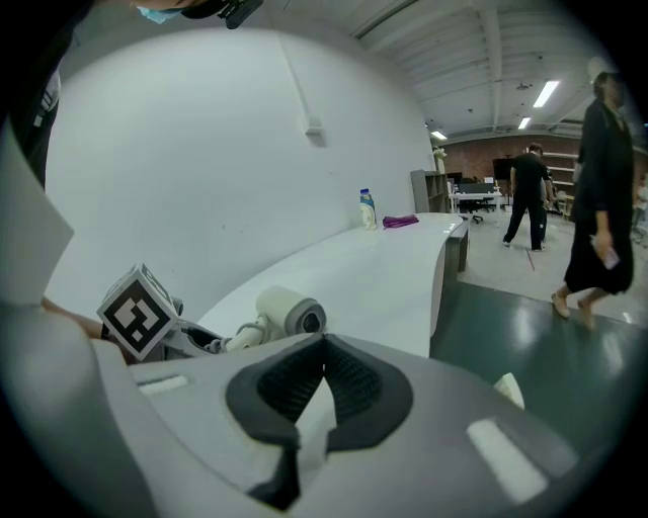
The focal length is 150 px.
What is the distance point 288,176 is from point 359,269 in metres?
0.528

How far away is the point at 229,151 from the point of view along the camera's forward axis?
1.557ft

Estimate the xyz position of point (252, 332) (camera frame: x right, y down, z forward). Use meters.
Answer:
(-0.112, 0.116, 0.210)

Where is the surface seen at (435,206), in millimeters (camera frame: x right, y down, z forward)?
(1287, -587, 1495)

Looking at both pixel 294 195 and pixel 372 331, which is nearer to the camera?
pixel 372 331

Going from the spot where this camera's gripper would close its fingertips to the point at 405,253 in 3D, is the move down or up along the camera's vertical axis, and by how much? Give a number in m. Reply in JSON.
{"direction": "up", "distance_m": 0.065}

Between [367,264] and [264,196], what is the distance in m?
0.492

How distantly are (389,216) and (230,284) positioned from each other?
3.668ft

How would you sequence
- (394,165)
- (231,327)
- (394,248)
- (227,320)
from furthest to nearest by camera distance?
1. (394,165)
2. (394,248)
3. (227,320)
4. (231,327)

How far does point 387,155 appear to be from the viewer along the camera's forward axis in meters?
1.014

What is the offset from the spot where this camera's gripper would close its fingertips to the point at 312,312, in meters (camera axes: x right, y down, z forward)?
(-0.011, 0.027, 0.109)

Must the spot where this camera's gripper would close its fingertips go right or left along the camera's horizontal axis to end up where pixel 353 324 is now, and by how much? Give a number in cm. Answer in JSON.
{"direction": "right", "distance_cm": 5.5}

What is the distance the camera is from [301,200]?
68.7cm

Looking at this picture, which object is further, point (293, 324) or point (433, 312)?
point (433, 312)

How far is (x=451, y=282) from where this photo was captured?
122.7 centimetres

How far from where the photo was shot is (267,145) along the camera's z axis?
553 millimetres

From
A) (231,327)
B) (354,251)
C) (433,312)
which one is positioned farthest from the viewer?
(433,312)

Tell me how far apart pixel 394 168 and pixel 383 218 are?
0.463m

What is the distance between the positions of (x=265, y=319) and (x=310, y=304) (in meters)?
0.083

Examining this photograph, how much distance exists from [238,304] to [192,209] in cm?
39.1

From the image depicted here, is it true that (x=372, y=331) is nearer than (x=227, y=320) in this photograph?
Yes

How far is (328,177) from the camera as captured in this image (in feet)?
2.465

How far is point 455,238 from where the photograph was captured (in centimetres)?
113.8

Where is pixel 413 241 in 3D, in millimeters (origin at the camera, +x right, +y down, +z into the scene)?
(302, -55, 475)

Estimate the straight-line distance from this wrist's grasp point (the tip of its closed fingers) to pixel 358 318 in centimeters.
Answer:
16.4

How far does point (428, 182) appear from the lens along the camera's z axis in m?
1.281

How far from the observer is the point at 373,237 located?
0.627 metres
